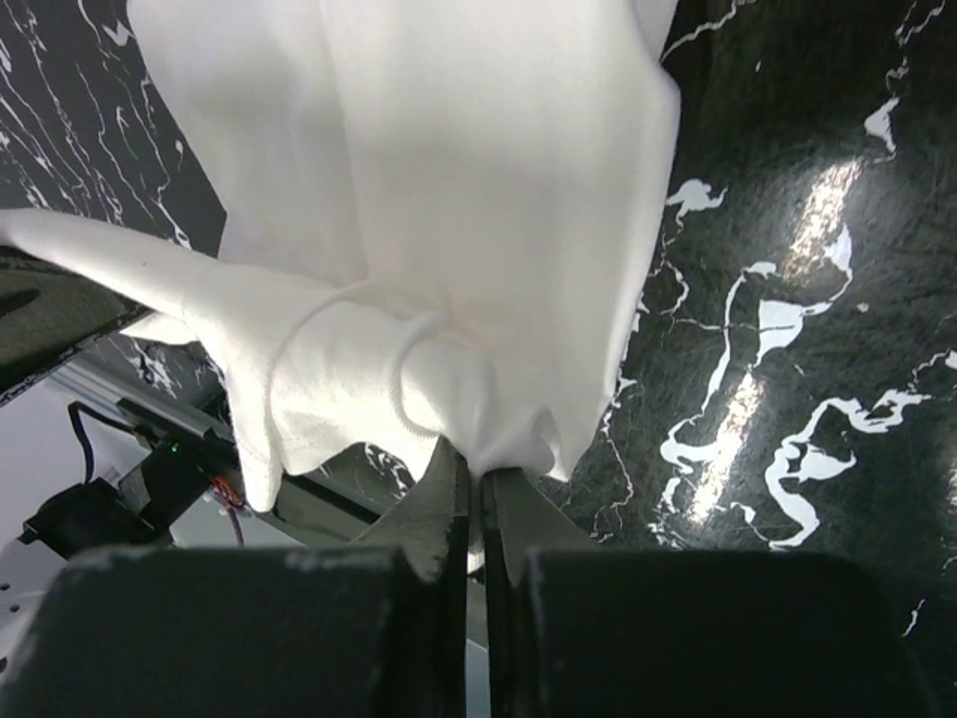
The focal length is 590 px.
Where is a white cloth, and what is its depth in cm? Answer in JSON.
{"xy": [437, 172], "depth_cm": 19.5}
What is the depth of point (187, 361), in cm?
44.3
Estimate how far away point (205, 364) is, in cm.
43.1
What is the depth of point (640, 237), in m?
0.176
